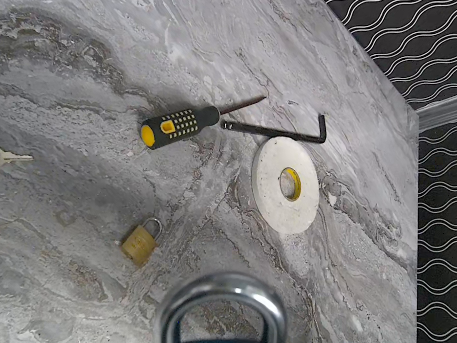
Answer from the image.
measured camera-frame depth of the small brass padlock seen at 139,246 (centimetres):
28.4
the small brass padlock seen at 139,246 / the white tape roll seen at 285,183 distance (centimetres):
21.8
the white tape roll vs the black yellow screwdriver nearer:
black yellow screwdriver
